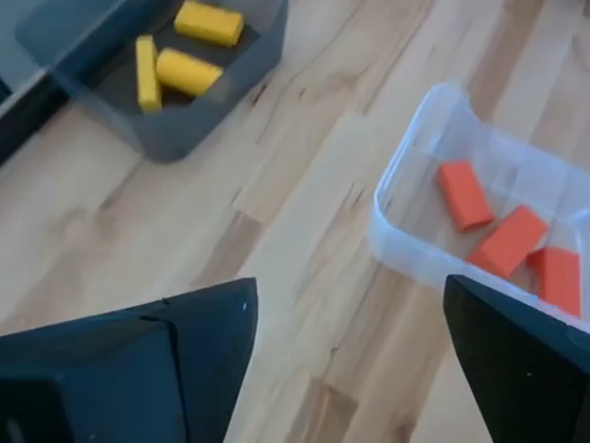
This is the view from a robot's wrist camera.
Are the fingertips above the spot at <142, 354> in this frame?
yes

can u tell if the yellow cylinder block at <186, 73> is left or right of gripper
left

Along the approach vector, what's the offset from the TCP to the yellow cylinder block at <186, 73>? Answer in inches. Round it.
11 in

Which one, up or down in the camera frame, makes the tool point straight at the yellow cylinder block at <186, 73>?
up

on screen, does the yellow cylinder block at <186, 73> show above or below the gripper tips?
above

